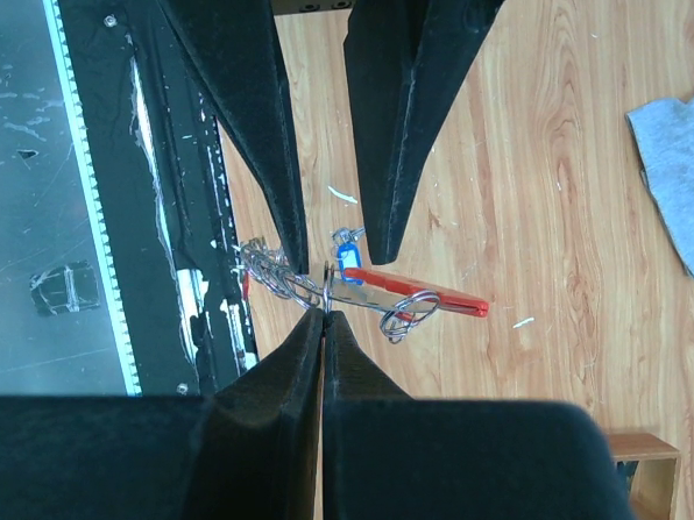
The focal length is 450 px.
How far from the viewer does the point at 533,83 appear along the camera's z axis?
48.2cm

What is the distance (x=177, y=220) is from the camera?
1.431 feet

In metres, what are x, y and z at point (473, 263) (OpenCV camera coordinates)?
(0.137, 0.004, 0.491)

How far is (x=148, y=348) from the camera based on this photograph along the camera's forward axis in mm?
441

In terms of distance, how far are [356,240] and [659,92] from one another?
38.4cm

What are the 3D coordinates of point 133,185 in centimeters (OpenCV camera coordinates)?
(-20.1, -7.0, 42.3)

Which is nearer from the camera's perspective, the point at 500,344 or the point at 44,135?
the point at 44,135

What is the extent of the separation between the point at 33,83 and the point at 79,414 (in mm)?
483

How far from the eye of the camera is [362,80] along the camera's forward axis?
0.425ft

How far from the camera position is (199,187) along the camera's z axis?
0.44 meters

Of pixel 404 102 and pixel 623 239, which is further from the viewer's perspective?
pixel 623 239

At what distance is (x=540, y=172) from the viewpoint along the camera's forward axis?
0.49 metres

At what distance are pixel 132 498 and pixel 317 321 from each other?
10.3 cm

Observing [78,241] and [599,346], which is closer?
[78,241]

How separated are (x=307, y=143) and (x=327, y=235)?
0.09 meters

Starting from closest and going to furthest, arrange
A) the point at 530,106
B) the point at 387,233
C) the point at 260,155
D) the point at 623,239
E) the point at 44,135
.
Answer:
the point at 260,155 < the point at 387,233 < the point at 44,135 < the point at 530,106 < the point at 623,239

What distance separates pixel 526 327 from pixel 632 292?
0.14 meters

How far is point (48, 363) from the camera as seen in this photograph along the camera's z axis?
427mm

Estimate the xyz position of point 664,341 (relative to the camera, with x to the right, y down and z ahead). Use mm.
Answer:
(383, 98, 543)

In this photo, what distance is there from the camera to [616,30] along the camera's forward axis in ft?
1.61

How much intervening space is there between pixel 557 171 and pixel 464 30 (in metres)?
0.46

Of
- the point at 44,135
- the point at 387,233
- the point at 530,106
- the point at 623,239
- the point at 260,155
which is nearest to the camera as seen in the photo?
the point at 260,155

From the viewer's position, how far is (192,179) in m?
0.43
